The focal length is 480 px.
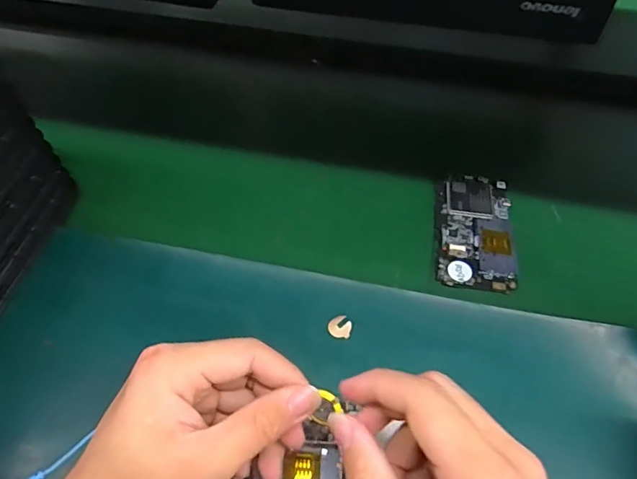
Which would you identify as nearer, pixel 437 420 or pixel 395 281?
pixel 437 420

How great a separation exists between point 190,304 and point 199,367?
16.0cm

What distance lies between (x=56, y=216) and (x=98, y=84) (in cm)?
30.8

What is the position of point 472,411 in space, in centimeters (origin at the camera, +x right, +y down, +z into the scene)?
(6.9, 7.7, 21.6)

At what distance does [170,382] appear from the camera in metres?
0.230

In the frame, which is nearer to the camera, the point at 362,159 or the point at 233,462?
the point at 233,462

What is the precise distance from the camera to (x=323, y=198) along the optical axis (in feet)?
1.498

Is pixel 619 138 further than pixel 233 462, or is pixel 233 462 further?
pixel 619 138

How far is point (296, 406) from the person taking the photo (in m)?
0.246

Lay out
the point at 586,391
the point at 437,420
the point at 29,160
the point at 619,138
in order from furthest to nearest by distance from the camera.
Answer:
the point at 619,138 > the point at 29,160 > the point at 586,391 > the point at 437,420

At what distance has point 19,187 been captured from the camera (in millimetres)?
382

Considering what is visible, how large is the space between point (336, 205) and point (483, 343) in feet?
0.582

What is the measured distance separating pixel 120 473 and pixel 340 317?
0.645 feet

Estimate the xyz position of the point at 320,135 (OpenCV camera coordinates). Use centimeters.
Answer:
(0.3, -15.5, 71.7)

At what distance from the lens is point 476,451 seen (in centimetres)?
19.1

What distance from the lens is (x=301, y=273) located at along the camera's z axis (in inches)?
15.37

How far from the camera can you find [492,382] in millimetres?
361

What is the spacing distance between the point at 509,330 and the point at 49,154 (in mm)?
401

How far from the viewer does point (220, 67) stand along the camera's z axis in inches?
26.04

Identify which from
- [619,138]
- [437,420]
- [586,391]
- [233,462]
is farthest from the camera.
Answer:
[619,138]

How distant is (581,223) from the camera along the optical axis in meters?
0.456

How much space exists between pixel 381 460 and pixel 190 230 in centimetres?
28.0

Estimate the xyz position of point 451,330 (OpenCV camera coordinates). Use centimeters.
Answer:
(10.3, 7.0, 37.2)
